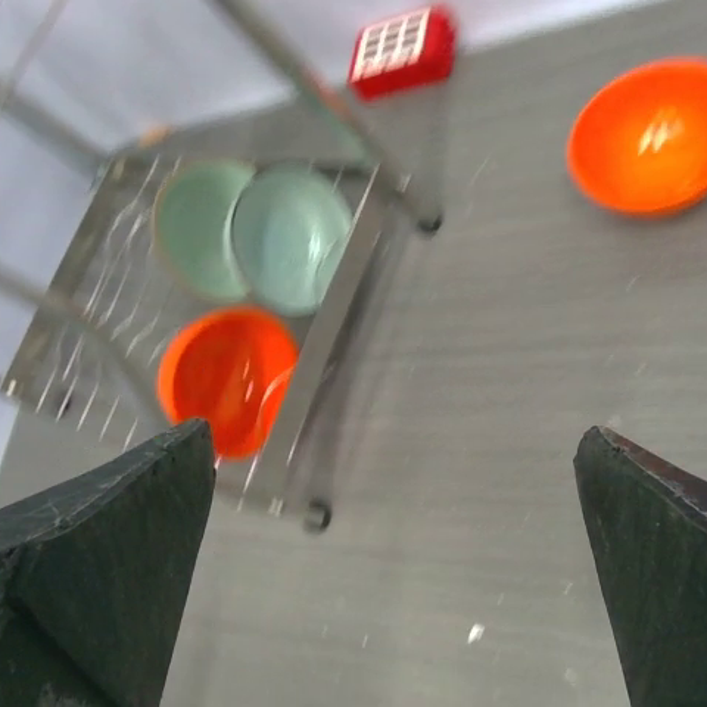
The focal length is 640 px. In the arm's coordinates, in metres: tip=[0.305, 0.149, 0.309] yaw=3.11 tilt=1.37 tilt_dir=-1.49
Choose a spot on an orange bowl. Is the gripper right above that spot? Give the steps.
Orange bowl: at (663, 125)
Spot straight below the gripper: (622, 585)
Gap right in the picture ≈ 0.080 m
Gap up in the picture ≈ 0.290 m
Picture right, in the arm's axes = (cos(yaw), sin(yaw)) = (cos(3.11), sin(3.11)) = (-1.000, 0.032)
Picture up, in the arm's axes = (-sin(yaw), cos(yaw)) = (-0.032, -1.000)
Move = gap right * picture right + gap up * picture up = 0.080 * (-1.000, 0.032) + 0.290 * (-0.032, -1.000) = (-0.089, -0.287) m
Target = tip + move = (0.305, 0.149) + (-0.089, -0.287) = (0.216, -0.138) m
Length of the move = sqrt((-0.089)^2 + (-0.287)^2) = 0.300 m
Lined up (within 0.02 m)? 0.300 >= 0.02, so no
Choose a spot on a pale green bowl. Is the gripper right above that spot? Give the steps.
Pale green bowl: at (199, 195)
Spot straight below the gripper: (622, 585)
Gap right in the picture ≈ -0.273 m
Gap up in the picture ≈ 0.310 m
Picture right, in the arm's axes = (cos(yaw), sin(yaw)) = (cos(3.11), sin(3.11)) = (-1.000, 0.032)
Picture up, in the arm's axes = (-sin(yaw), cos(yaw)) = (-0.032, -1.000)
Move = gap right * picture right + gap up * picture up = -0.273 * (-1.000, 0.032) + 0.310 * (-0.032, -1.000) = (0.263, -0.319) m
Target = tip + move = (0.305, 0.149) + (0.263, -0.319) = (0.568, -0.170) m
Length of the move = sqrt(0.263^2 + (-0.319)^2) = 0.413 m
Lined up (within 0.02 m)? 0.413 >= 0.02, so no
